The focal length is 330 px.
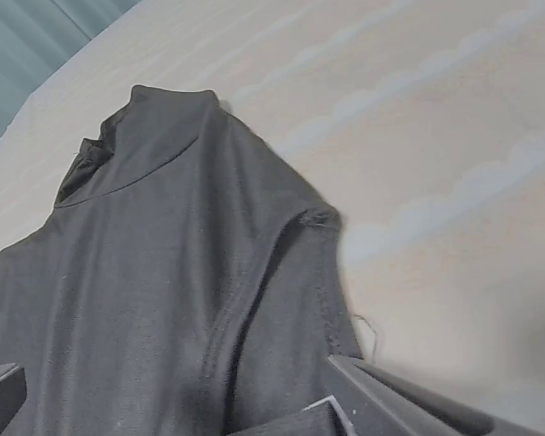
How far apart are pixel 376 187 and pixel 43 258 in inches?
10.10

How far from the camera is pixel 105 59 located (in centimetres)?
64.1

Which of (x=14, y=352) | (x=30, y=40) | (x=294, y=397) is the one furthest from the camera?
(x=30, y=40)

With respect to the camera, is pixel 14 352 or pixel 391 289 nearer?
pixel 391 289

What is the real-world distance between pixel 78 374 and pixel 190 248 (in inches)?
3.82

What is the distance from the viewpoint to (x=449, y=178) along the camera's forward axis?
0.455 ft

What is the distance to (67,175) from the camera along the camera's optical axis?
27.2 cm

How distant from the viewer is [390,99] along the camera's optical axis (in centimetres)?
17.6

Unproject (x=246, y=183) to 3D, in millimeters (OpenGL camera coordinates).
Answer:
(-13, 18, -173)

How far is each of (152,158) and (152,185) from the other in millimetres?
31

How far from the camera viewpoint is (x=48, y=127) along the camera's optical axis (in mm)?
553

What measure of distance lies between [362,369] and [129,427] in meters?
0.105

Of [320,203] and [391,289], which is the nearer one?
[391,289]

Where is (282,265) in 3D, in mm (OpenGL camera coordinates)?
(5, -20, -139)

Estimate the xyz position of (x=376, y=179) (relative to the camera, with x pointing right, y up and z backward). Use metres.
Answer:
(0.048, 0.017, -0.154)

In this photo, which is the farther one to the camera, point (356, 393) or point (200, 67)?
point (200, 67)

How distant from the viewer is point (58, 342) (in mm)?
167

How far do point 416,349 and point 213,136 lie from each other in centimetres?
16.2

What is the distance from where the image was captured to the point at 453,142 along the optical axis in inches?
5.77

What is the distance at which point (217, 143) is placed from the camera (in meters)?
0.201

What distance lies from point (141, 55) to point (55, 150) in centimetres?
21.8

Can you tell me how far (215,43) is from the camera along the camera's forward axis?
1.106ft

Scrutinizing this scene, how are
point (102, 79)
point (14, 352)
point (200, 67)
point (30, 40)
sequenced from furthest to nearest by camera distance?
1. point (30, 40)
2. point (102, 79)
3. point (200, 67)
4. point (14, 352)
